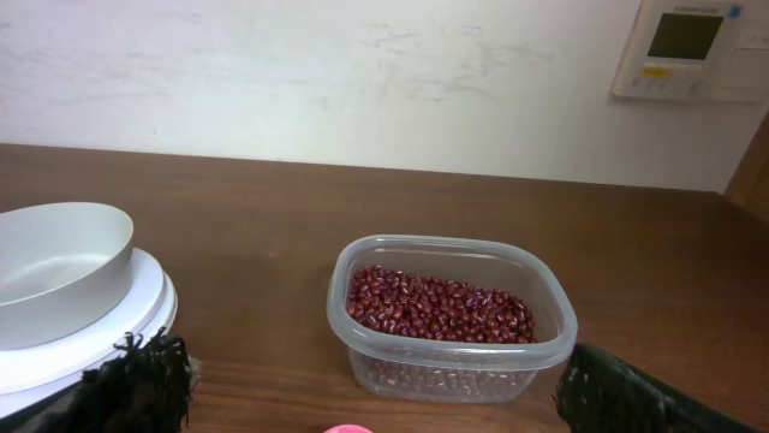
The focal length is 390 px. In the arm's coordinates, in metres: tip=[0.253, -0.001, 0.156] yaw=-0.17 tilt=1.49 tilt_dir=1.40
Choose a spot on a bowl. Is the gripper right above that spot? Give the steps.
Bowl: pixel (67, 245)
Where the gripper would land: below the picture
Error right in the picture: about -0.248 m
Error up in the picture: about 0.191 m
Picture right, in the arm's axes = (cos(yaw), sin(yaw)) = (cos(-0.17), sin(-0.17)) = (0.986, -0.169)
Picture up, in the arm's axes = (-sin(yaw), cos(yaw)) = (0.169, 0.986)
Move = error right * picture right + error up * picture up = -0.248 * (0.986, -0.169) + 0.191 * (0.169, 0.986) = (-0.212, 0.230) m
Goal = tip + move = (0.253, -0.001) + (-0.212, 0.230) = (0.041, 0.229) m
Distance to move = sqrt((-0.212)^2 + 0.230^2) = 0.313 m
Lined up (within 0.02 m)? 0.313 >= 0.02, so no
